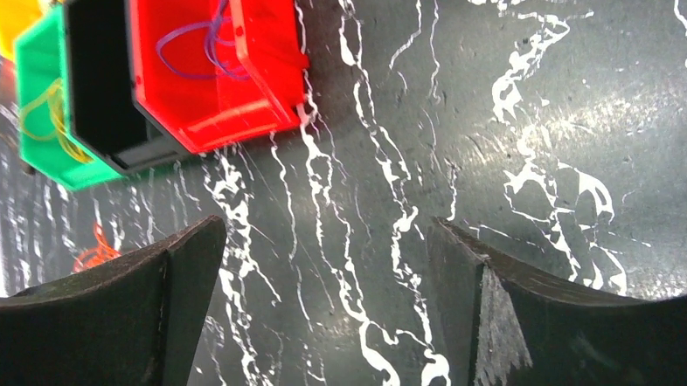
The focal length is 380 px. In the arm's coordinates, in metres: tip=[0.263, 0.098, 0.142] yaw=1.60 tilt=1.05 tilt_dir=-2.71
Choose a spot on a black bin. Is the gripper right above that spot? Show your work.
Black bin: pixel (121, 133)
Going straight down, the gripper lands at: (435, 213)
Offset right in the picture ≈ -0.325 m
Offset up in the picture ≈ 0.081 m
Picture right, in the arm's axes = (cos(yaw), sin(yaw)) = (cos(1.60), sin(1.60)) = (-0.029, 1.000)
Picture up, in the arm's axes = (-sin(yaw), cos(yaw)) = (-1.000, -0.029)
Move = offset right × picture right + offset up × picture up = -0.325 × (-0.029, 1.000) + 0.081 × (-1.000, -0.029) = (-0.072, -0.327) m
Target = tip + move = (0.263, 0.098) + (-0.072, -0.327) = (0.191, -0.229) m
Length of the move = √((-0.072)² + (-0.327)²) = 0.335 m
Lined up (within 0.02 m)? 0.335 ≥ 0.02, so no
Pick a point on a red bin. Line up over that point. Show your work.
Red bin: pixel (253, 104)
Going straight down, the gripper lands at: (435, 213)
Offset right in the picture ≈ -0.121 m
Offset up in the picture ≈ 0.082 m
Picture right, in the arm's axes = (cos(yaw), sin(yaw)) = (cos(1.60), sin(1.60)) = (-0.029, 1.000)
Picture up, in the arm's axes = (-sin(yaw), cos(yaw)) = (-1.000, -0.029)
Move = offset right × picture right + offset up × picture up = -0.121 × (-0.029, 1.000) + 0.082 × (-1.000, -0.029) = (-0.078, -0.123) m
Target = tip + move = (0.263, 0.098) + (-0.078, -0.123) = (0.185, -0.025) m
Length of the move = √((-0.078)² + (-0.123)²) = 0.146 m
Already lined up (within 0.02 m)? 0.146 ≥ 0.02, so no
